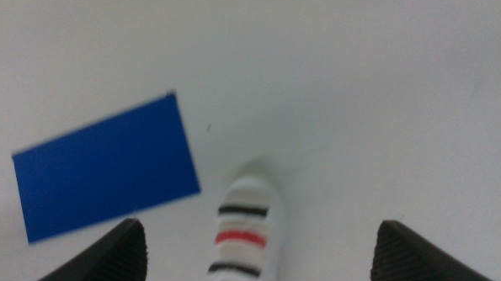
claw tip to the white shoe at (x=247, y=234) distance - 0.16 m
